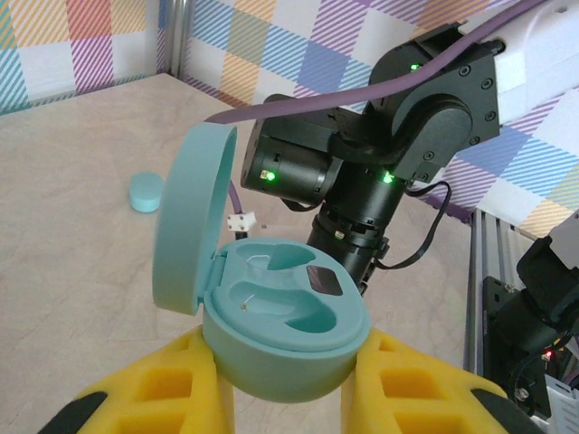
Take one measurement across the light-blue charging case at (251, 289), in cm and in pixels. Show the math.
Physical size: about 5.4 cm
Opposite edges: (167, 180), (330, 390)
Apparent size = sqrt((330 - 167)^2 + (390 - 180)^2) = 266 px
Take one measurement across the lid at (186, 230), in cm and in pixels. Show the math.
Physical size: about 4.1 cm
Opposite edges: (171, 309), (209, 123)
Apparent size = sqrt((209 - 171)^2 + (309 - 123)^2) = 190 px
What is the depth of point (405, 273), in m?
0.501
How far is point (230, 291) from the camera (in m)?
0.080
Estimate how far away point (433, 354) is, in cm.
40.7
